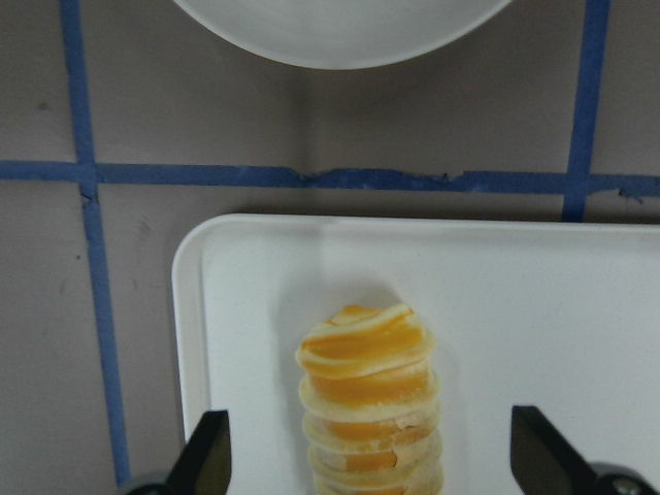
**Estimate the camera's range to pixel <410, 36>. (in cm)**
Looks like 19.0 centimetres.

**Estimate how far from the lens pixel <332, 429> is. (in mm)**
Pixel <332, 429> sits about 212 millimetres away.

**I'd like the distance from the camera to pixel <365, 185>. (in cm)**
Roughly 22.5 centimetres.

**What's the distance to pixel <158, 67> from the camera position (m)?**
Roughly 0.221 metres from the viewpoint.

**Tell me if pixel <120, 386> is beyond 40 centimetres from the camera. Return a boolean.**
False

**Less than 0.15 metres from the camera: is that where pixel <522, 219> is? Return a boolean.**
False

